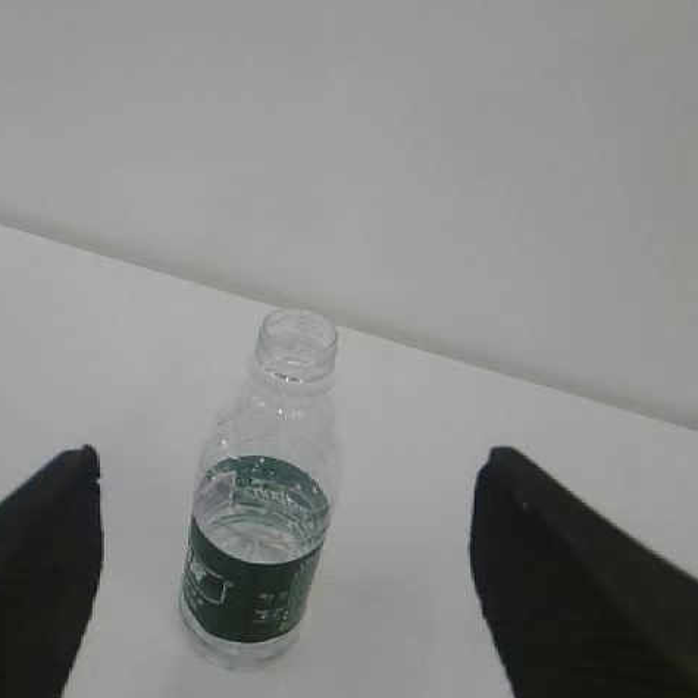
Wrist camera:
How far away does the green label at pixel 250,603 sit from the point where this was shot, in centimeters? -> Looks like 29.8 cm.
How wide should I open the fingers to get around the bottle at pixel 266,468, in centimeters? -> Around 5.6 cm across.
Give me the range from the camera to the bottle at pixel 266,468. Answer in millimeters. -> 276 mm, roughly.
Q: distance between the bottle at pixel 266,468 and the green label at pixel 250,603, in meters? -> They're about 0.064 m apart.
